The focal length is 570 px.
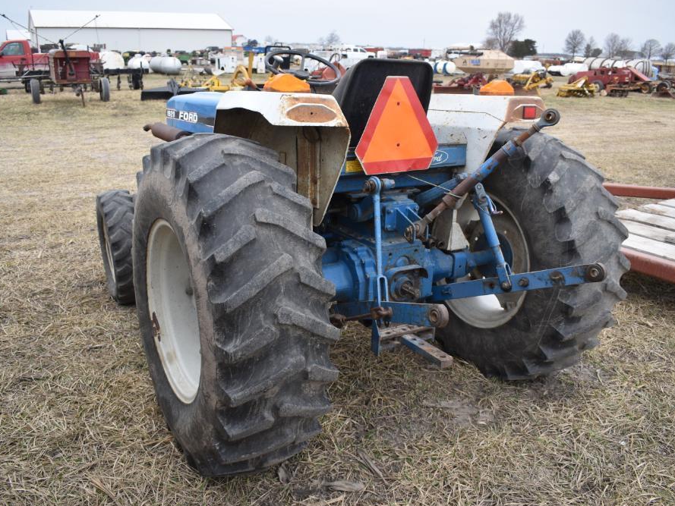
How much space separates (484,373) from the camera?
293 centimetres

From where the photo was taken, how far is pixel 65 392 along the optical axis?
8.92ft

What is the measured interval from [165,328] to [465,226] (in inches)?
63.7

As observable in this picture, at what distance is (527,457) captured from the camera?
238 cm

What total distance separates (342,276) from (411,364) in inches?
30.2

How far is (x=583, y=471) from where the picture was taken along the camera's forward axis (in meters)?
2.32

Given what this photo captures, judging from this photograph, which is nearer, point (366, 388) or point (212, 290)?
point (212, 290)

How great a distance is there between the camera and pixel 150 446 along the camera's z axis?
236cm

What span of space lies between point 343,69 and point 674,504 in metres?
3.44

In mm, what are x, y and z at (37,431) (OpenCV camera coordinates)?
(-1301, 774, 2429)

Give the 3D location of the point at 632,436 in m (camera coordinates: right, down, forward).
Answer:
(1.30, 0.81, 2.54)

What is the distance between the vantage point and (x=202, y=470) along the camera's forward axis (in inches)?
81.7

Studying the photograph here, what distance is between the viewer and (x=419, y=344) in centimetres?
255

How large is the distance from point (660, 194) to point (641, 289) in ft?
5.37

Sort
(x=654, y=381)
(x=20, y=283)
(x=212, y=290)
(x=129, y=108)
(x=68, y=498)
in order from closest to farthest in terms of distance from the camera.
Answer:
(x=212, y=290) < (x=68, y=498) < (x=654, y=381) < (x=20, y=283) < (x=129, y=108)

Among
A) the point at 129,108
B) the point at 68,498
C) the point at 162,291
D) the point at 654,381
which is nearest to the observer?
the point at 68,498

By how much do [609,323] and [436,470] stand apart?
1.01 meters

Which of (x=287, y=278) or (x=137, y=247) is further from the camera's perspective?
(x=137, y=247)

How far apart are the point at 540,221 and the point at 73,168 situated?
23.6ft

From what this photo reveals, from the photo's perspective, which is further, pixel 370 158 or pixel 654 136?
pixel 654 136

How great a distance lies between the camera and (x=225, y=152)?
1.94m

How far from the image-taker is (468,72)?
22472 mm

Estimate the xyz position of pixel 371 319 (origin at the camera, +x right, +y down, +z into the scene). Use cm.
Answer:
(15, 29, 251)
